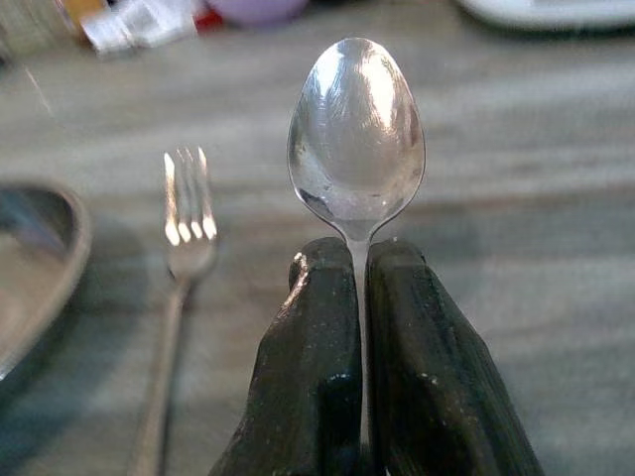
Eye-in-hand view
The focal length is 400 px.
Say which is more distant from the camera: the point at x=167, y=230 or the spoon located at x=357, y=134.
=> Looks like the point at x=167, y=230.
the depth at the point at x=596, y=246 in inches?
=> It's 5.9 inches away.
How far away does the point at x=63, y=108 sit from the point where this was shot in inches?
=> The camera is 13.0 inches from the point at x=63, y=108.
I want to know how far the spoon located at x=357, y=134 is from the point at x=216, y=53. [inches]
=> It comes to 12.4 inches.
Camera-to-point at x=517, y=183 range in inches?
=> I'd estimate 7.2 inches.
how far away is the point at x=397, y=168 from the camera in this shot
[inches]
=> I'd estimate 4.6 inches.
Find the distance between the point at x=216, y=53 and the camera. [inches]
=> I'd estimate 14.9 inches.
